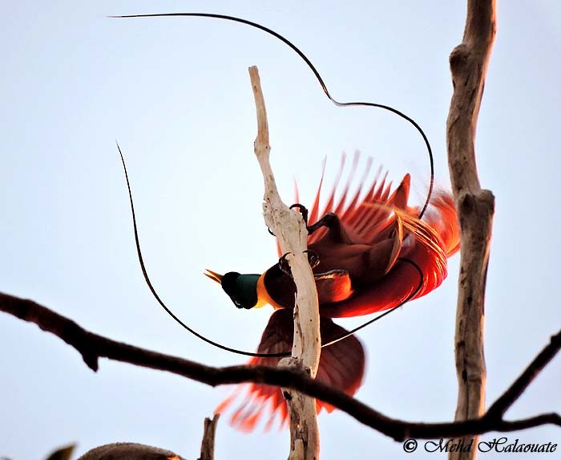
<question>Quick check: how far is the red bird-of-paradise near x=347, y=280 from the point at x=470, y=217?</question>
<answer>0.29 metres</answer>
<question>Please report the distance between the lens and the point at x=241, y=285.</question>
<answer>1.36 metres</answer>
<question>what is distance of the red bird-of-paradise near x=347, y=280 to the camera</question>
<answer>1.29 metres</answer>
